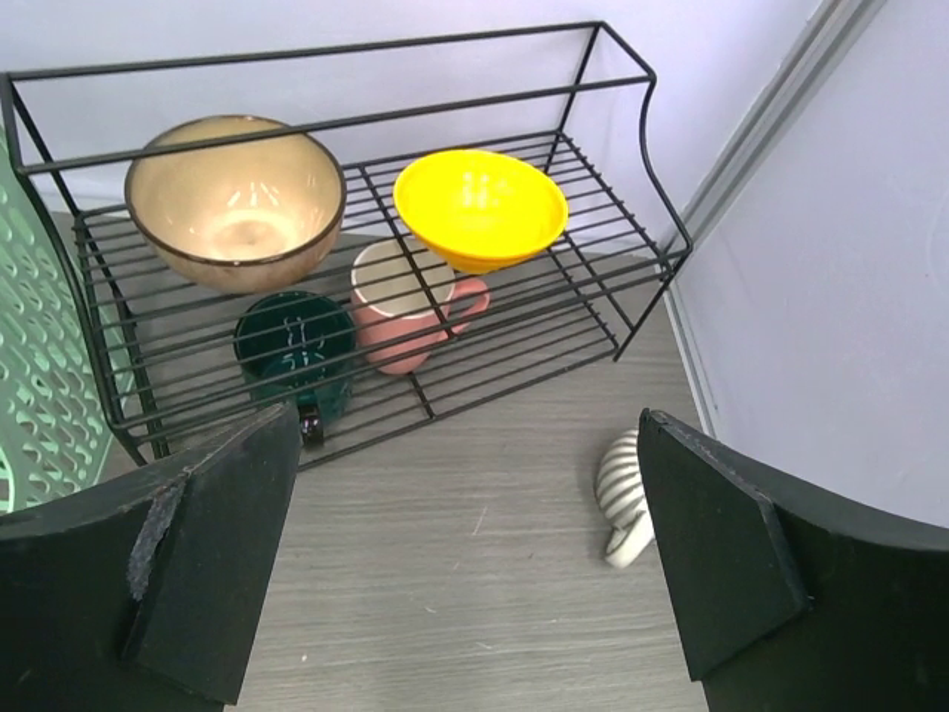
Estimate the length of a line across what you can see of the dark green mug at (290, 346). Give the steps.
Physical size ~ 9.9 cm
Endpoints: (250, 310), (348, 397)
Apparent size = sqrt((348 - 250)**2 + (397 - 310)**2) = 131 px
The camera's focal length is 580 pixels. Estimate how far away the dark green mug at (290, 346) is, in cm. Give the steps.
Depth = focal length * physical size / apparent size = 580 * 9.9 / 131 = 43.8 cm
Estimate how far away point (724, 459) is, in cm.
10.7
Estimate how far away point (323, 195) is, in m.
0.391
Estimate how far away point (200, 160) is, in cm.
37.5
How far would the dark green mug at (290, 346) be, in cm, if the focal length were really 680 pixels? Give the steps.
Depth = focal length * physical size / apparent size = 680 * 9.9 / 131 = 51.4 cm
